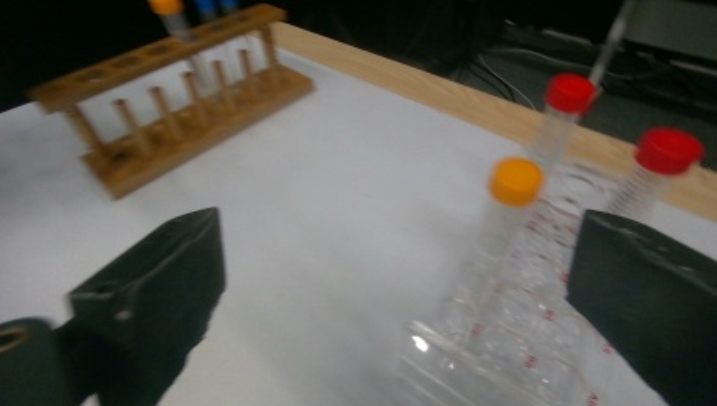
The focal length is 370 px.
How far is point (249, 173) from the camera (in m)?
0.34
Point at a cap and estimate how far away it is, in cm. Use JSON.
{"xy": [670, 149], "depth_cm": 15.4}
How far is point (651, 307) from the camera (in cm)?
6.6
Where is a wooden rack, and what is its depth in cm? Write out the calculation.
Position in the image: (131, 159)
Edge pixels: (152, 43), (196, 154)
Span in the image = sqrt((196 - 152)^2 + (154 - 43)^2) = 119 px
Physical span ≈ 10.8 cm
Distance = focal length * physical span / span in the image = 370 * 10.8 / 119 = 33.6 cm
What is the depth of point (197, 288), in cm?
7.4
